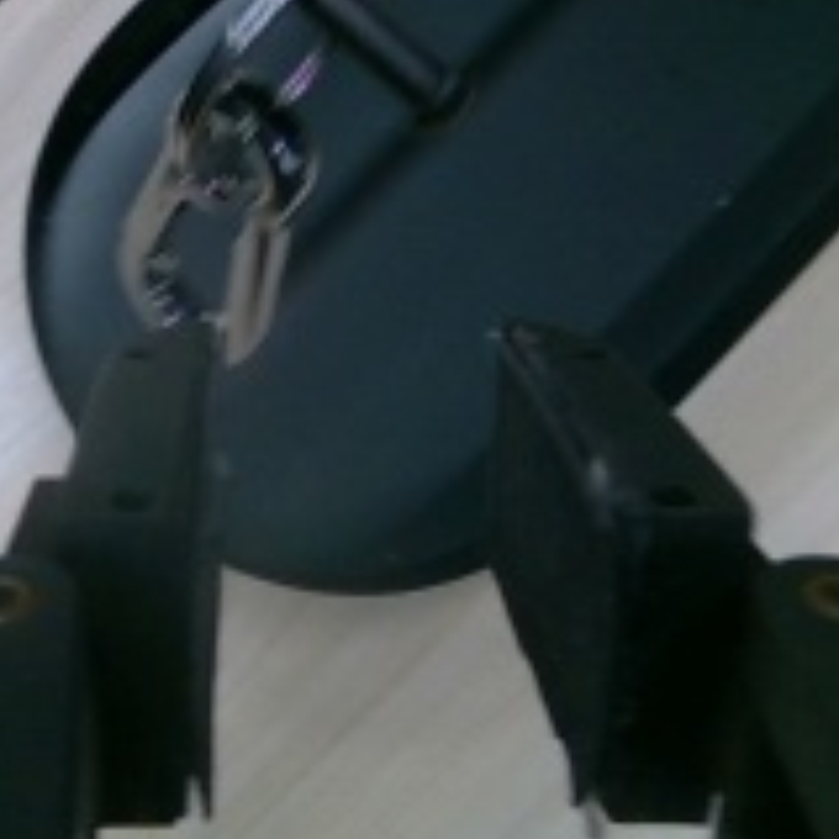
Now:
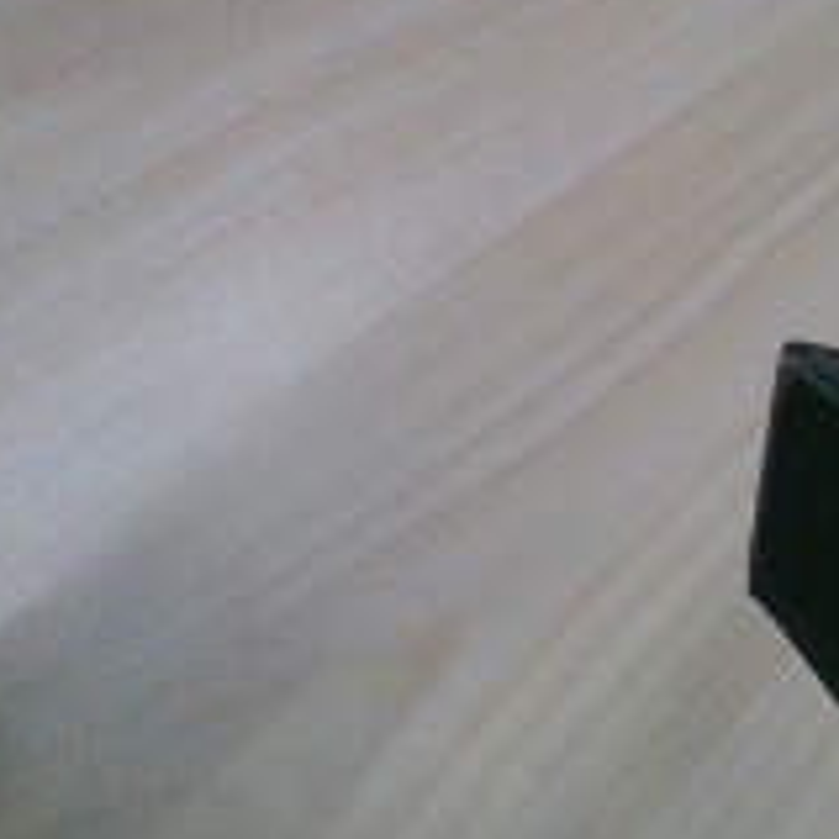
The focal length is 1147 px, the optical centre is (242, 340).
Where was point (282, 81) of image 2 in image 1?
hidden
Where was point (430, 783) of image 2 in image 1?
out of view
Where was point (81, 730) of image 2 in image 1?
out of view
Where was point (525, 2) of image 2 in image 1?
hidden
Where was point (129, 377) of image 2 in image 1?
out of view
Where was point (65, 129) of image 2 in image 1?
[505, 755]
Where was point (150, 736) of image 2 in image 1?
out of view
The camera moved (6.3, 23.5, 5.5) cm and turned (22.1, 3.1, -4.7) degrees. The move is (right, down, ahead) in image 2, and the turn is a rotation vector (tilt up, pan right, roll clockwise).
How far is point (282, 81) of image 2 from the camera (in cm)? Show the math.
Match in image 1: hidden, so can't triangulate
Estimated depth ~ 17.8 cm
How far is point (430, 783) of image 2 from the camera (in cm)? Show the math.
Match in image 1: out of view, so can't triangulate
Estimated depth ~ 13.2 cm
